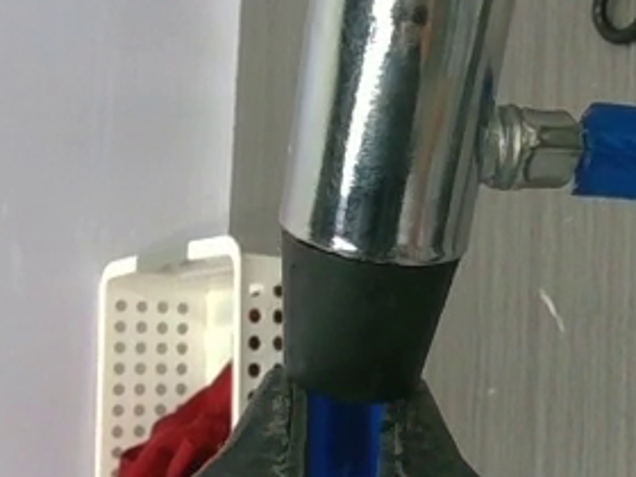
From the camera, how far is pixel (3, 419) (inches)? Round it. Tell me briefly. That's 26 in.
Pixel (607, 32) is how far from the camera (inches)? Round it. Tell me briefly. 17 in or so.
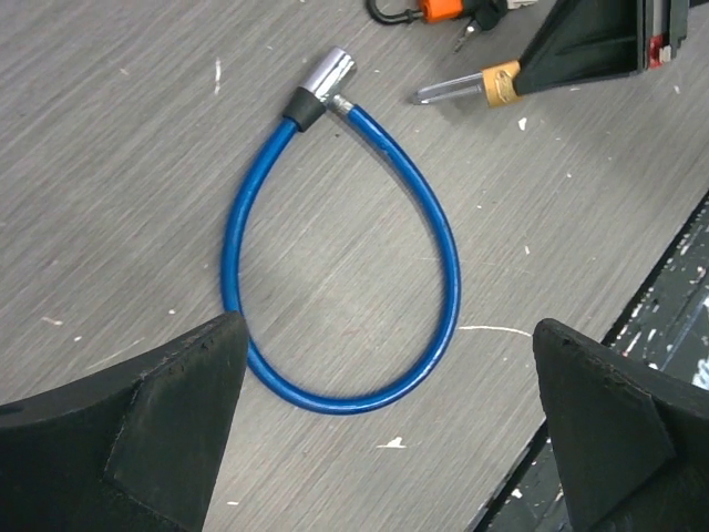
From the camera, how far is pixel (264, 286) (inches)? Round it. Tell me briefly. That's 13 in.
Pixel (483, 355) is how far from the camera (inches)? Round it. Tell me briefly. 15 in or so.
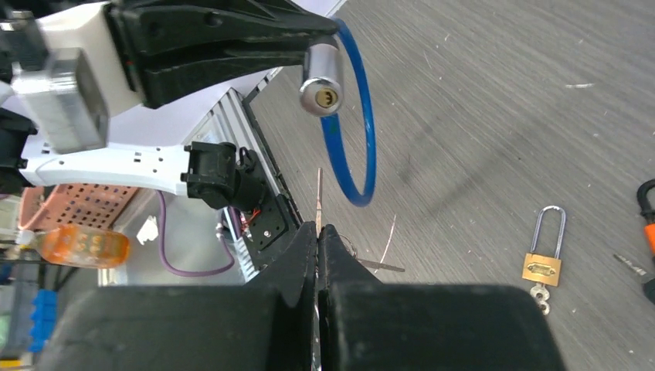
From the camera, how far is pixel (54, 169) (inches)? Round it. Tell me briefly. That's 16 in.
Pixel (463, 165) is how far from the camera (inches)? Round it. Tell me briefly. 16 in or so.
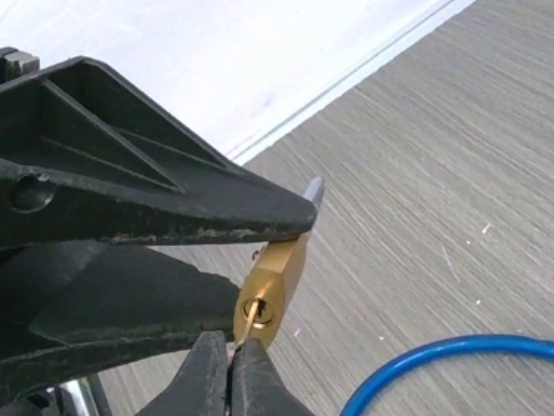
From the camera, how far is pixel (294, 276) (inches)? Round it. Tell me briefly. That's 7 in.
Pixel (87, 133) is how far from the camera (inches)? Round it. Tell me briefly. 6 in or so.
